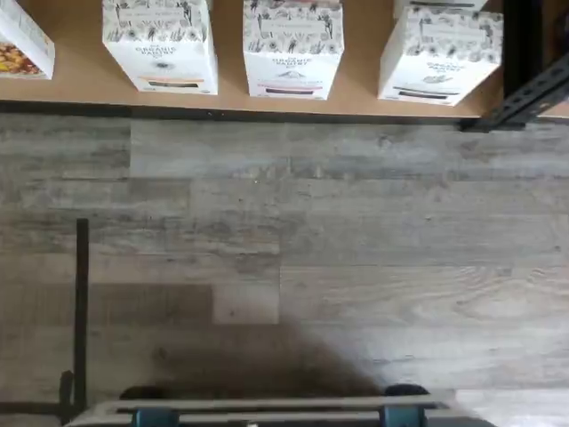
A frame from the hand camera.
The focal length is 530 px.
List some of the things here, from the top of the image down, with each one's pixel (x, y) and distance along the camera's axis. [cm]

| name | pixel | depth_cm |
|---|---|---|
| white cardboard box | [161, 45] | 65.5 |
| white cardboard box | [292, 48] | 65.1 |
| white cardboard box | [26, 52] | 73.4 |
| white cardboard box | [431, 55] | 65.4 |

